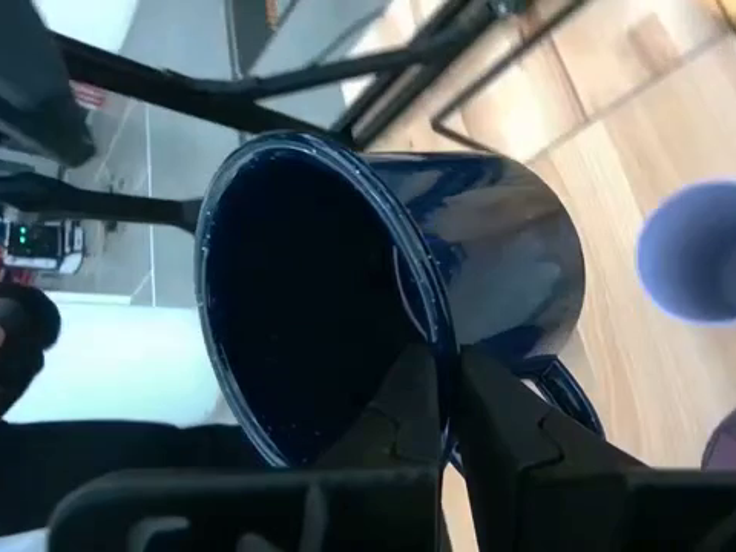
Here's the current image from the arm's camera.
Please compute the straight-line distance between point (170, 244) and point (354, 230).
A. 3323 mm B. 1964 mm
A. 3323 mm
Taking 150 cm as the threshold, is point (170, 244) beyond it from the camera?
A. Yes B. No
A. Yes
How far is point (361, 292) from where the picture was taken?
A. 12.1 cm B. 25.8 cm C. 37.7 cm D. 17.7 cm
D. 17.7 cm
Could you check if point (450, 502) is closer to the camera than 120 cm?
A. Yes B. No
A. Yes
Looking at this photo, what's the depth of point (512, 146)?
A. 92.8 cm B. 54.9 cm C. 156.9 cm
B. 54.9 cm
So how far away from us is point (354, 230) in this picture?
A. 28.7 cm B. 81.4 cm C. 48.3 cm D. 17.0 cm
D. 17.0 cm
